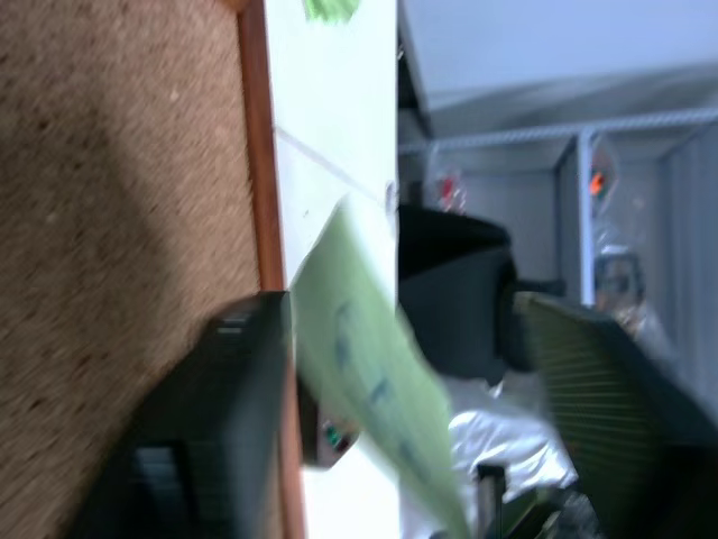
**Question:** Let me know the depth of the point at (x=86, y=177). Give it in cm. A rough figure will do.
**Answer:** The point at (x=86, y=177) sits about 10cm away.

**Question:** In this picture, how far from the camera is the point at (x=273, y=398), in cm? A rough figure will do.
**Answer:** It's about 8cm away.

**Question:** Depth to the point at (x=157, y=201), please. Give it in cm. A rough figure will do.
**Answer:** Its depth is about 12cm.

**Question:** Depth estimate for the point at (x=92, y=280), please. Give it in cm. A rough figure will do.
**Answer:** Approximately 10cm.

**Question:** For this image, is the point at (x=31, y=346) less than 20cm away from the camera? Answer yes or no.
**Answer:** yes

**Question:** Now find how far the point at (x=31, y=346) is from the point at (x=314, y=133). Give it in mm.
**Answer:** I'd say 215mm.

